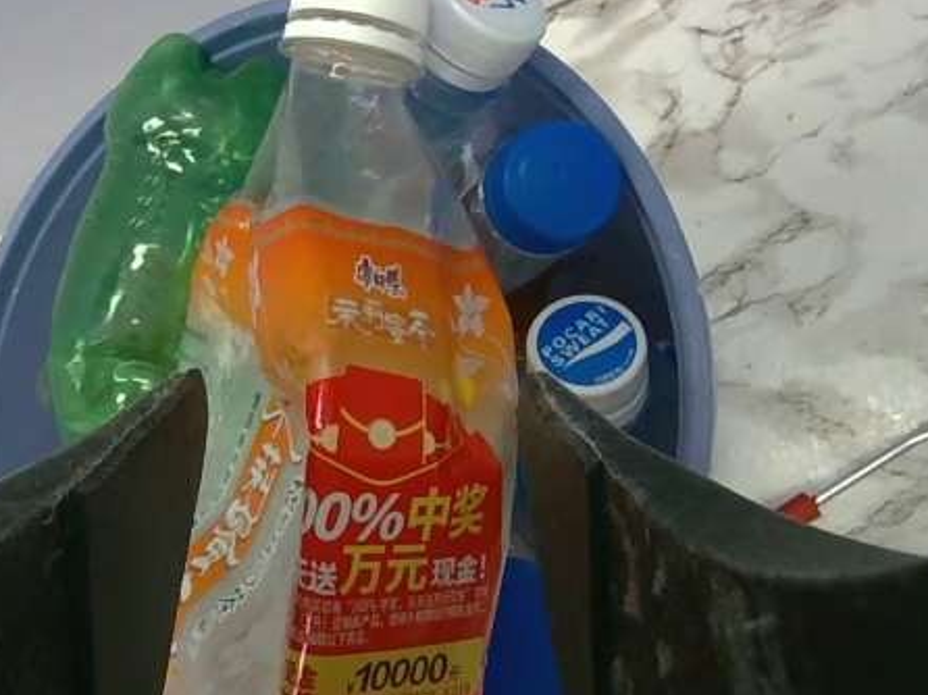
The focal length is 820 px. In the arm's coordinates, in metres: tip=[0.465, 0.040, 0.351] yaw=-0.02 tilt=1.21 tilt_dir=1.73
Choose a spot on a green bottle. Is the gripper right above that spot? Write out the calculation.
Green bottle: at (188, 121)
Where the gripper would land: (359, 391)
Gap right in the picture ≈ -0.070 m
Gap up in the picture ≈ 0.086 m
Picture right, in the arm's axes = (cos(yaw), sin(yaw)) = (cos(-0.02), sin(-0.02)) = (1.000, -0.020)
Picture up, in the arm's axes = (-sin(yaw), cos(yaw)) = (0.020, 1.000)
Move = gap right × picture right + gap up × picture up = -0.070 × (1.000, -0.020) + 0.086 × (0.020, 1.000) = (-0.068, 0.087) m
New position = tip + move = (0.465, 0.040) + (-0.068, 0.087) = (0.397, 0.127) m
Length of the move = √((-0.068)² + 0.087²) = 0.110 m
Lined up (within 0.02 m)? 0.110 ≥ 0.02, so no
